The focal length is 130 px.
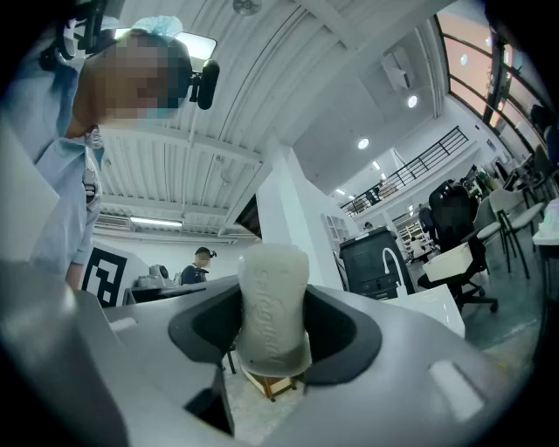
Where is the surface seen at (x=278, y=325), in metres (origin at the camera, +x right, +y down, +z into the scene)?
(0.000, 0.065, 0.071)

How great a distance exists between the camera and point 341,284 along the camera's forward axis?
918 millimetres

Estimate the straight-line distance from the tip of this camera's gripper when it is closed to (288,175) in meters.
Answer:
1.230

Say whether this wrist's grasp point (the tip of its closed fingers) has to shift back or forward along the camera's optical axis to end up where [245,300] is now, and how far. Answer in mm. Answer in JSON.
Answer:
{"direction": "back", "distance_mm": 30}

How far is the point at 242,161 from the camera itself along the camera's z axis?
1745 millimetres

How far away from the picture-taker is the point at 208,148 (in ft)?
4.806

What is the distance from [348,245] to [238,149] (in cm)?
180.3

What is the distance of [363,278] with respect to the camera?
39.87 inches

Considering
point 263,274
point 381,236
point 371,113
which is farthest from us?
point 371,113

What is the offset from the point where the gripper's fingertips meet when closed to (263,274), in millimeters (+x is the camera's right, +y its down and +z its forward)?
(-2, -21, -32)

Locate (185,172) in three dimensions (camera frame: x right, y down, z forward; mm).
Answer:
(-1314, -694, 1586)

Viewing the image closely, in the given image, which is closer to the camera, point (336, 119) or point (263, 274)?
point (263, 274)

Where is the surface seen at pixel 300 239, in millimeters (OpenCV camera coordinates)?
(179, 146, 1038)

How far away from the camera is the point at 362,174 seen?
18.096 ft

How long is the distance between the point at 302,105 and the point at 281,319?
1.705 meters

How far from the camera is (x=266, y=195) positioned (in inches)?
82.28

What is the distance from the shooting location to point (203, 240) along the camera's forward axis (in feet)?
11.857

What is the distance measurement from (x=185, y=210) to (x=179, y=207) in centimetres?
16.3

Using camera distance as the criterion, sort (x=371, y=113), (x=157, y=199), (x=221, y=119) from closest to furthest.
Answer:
(x=221, y=119), (x=157, y=199), (x=371, y=113)

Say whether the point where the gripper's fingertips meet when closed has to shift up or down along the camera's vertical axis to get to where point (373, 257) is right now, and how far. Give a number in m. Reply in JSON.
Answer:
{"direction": "down", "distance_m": 0.262}

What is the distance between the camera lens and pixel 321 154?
490.2 cm

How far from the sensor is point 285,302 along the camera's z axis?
7.3cm

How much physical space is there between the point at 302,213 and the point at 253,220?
2.309m

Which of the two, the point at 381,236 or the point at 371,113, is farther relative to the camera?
the point at 371,113

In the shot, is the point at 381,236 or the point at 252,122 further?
the point at 252,122

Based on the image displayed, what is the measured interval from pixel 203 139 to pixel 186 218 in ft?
7.639

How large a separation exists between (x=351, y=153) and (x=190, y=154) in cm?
574.7
